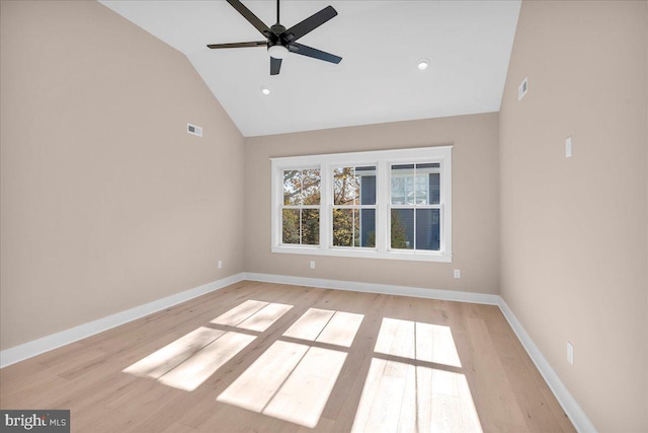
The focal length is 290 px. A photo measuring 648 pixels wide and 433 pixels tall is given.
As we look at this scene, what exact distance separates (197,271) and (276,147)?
241cm

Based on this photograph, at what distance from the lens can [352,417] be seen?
5.92ft

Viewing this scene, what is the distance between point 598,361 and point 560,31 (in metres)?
2.10

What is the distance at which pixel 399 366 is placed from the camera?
240cm

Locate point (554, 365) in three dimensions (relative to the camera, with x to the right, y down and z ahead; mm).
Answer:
(1646, 1064, 2086)

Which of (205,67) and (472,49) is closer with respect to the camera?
(472,49)

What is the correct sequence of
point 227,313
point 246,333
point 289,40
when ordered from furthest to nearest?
point 227,313
point 246,333
point 289,40

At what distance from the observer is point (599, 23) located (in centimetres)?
155

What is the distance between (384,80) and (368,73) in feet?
0.78

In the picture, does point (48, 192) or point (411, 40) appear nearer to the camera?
point (48, 192)

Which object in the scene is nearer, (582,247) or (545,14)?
(582,247)

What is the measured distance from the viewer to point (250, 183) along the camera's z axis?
17.5ft

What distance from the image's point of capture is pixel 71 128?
2.79m

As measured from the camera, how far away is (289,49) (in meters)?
2.56

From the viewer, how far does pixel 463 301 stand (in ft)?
13.4

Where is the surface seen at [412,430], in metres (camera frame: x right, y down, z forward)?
(0.51, 1.24, 1.70)

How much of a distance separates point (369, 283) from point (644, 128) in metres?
3.71

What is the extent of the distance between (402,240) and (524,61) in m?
2.65

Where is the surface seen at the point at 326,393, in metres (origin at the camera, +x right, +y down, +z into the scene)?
(0.02, 1.23, 2.03)

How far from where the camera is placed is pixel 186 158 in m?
4.12

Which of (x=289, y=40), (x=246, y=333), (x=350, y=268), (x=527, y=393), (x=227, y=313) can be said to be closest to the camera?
(x=527, y=393)

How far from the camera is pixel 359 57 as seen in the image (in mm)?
3557

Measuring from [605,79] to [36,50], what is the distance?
412 centimetres
